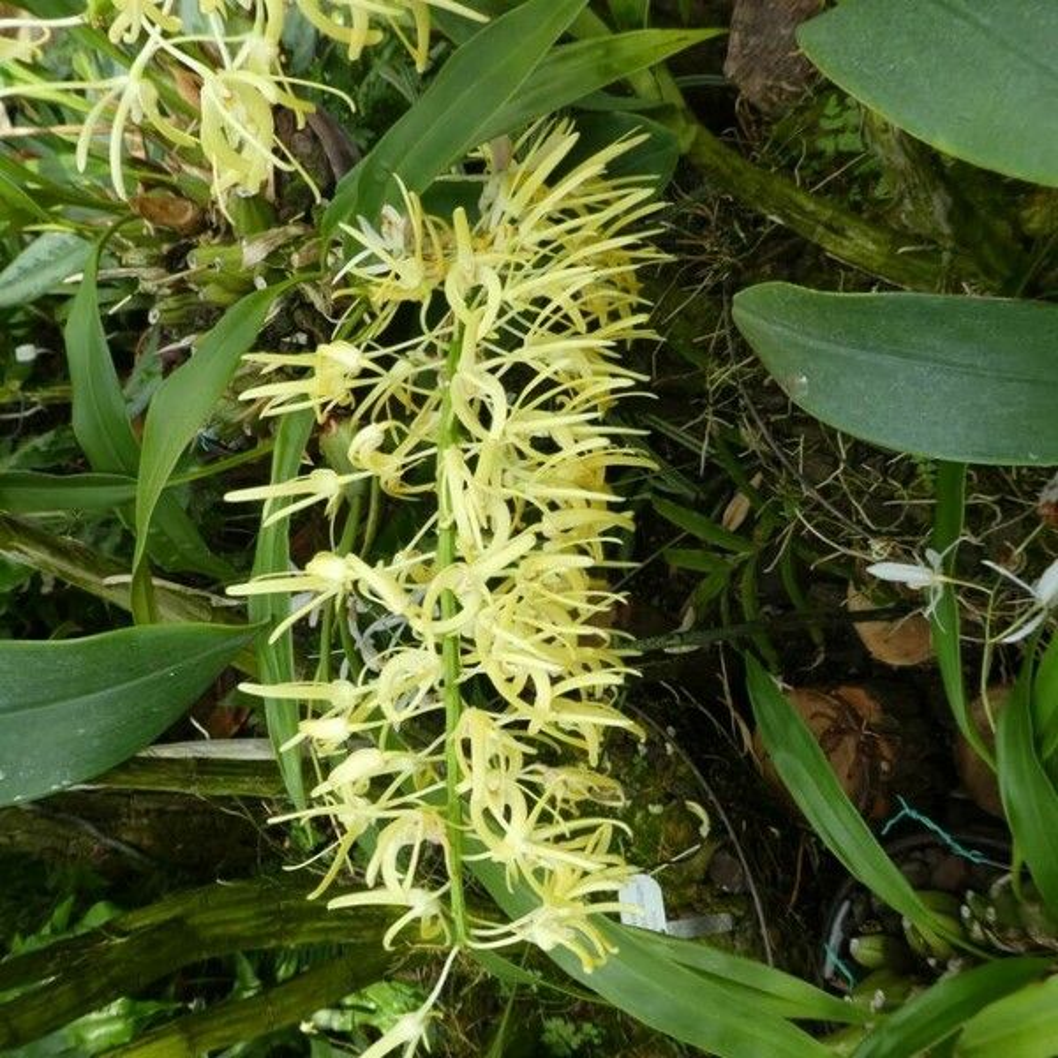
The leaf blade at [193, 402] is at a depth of twenty-one inches.
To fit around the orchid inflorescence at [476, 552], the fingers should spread five inches.
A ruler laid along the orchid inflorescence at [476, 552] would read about eleven inches.
